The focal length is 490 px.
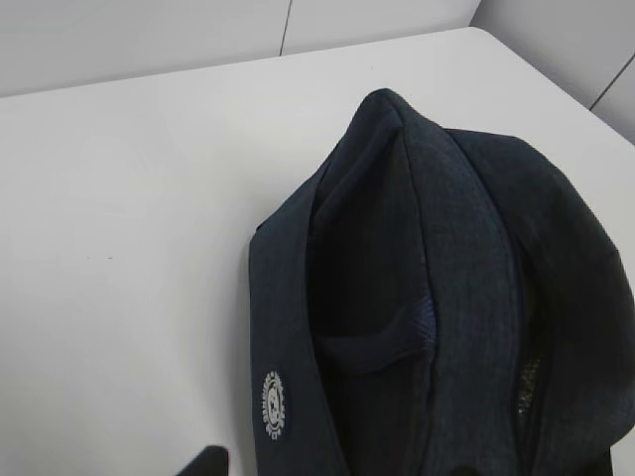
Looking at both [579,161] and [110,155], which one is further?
[579,161]

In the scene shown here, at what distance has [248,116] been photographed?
0.516m

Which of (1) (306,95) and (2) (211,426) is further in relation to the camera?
(1) (306,95)

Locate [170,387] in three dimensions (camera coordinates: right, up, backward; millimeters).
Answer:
(-99, -111, -330)

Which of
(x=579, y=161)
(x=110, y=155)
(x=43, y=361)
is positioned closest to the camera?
(x=43, y=361)

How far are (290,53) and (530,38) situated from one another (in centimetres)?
39.3

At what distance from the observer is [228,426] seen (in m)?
0.324

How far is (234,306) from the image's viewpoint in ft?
1.239

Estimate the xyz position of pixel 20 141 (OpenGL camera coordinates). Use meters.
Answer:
(-0.255, 0.070, -0.423)

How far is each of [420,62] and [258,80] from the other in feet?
0.789

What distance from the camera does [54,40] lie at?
41.4 cm

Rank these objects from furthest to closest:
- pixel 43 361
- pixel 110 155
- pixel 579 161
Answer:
pixel 579 161
pixel 110 155
pixel 43 361

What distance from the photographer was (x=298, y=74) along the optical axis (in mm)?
582

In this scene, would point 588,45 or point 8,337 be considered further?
point 588,45

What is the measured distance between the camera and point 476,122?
2.000ft

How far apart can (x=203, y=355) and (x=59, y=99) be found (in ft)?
0.946

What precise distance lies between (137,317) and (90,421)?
0.074m

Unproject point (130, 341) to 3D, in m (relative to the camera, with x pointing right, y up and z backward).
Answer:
(-0.130, -0.083, -0.342)

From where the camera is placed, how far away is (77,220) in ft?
1.281

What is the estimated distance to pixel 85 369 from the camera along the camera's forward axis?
32.4 cm

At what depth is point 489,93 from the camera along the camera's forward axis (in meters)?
0.660

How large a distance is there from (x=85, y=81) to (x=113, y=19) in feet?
0.231

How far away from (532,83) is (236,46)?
432 millimetres
